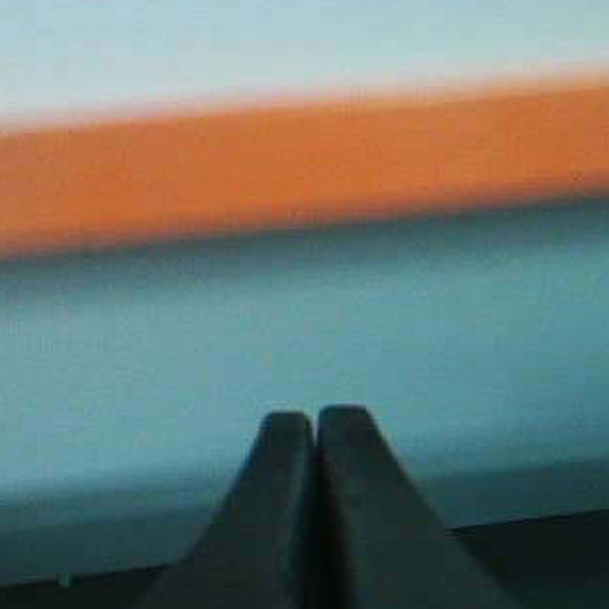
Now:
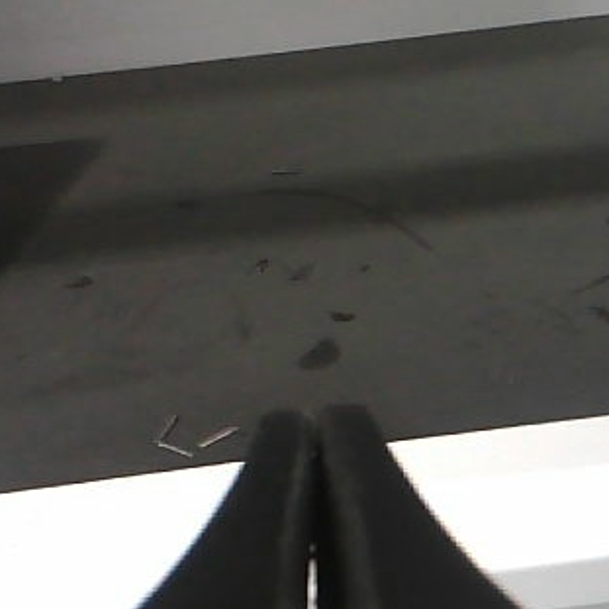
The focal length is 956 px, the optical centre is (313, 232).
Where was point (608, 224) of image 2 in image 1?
out of view
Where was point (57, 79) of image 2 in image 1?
[65, 582]
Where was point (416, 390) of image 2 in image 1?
out of view
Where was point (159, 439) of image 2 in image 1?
out of view
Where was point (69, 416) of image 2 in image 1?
out of view
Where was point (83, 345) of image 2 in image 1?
out of view
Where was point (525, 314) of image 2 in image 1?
out of view
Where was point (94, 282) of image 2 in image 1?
out of view
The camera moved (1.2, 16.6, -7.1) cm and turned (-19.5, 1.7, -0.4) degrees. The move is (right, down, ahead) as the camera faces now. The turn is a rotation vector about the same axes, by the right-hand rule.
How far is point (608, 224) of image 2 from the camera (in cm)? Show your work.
Same point in image 1: out of view, so can't triangulate
Depth ~ 54.8 cm
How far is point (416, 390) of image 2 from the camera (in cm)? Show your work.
Same point in image 1: out of view, so can't triangulate
Depth ~ 41.2 cm
